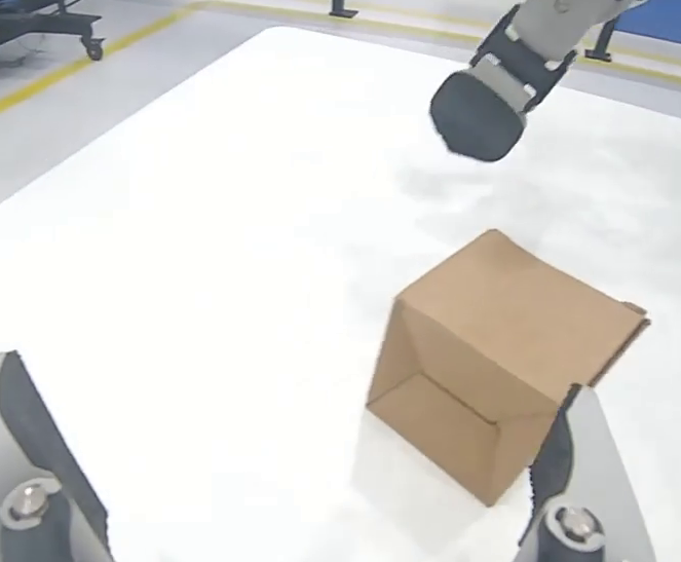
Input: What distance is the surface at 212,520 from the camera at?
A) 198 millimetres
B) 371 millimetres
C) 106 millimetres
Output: A
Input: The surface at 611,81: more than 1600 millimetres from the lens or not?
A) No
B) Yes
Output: B
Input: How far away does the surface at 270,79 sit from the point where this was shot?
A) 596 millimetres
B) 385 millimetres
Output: A
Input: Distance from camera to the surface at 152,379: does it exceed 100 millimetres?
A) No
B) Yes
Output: B
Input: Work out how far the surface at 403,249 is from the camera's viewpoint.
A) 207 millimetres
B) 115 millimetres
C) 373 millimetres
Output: C
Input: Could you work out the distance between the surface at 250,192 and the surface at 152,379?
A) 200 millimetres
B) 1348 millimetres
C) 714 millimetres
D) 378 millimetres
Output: A
